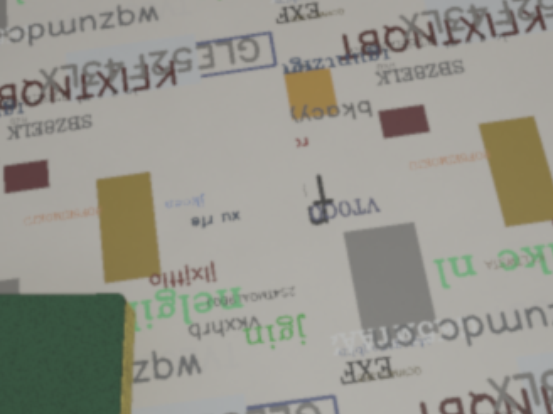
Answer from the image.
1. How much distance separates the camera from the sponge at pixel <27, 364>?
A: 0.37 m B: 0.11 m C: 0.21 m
A
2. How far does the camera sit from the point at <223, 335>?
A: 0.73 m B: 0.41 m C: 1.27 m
B
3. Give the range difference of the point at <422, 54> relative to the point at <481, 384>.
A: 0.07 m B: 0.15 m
A
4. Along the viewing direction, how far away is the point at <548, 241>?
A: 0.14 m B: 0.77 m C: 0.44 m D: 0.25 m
C
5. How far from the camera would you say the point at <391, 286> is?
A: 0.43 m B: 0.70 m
A
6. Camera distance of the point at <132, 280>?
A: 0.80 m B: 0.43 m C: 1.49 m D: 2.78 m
B
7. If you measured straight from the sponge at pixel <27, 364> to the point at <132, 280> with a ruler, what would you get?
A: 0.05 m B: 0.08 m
B
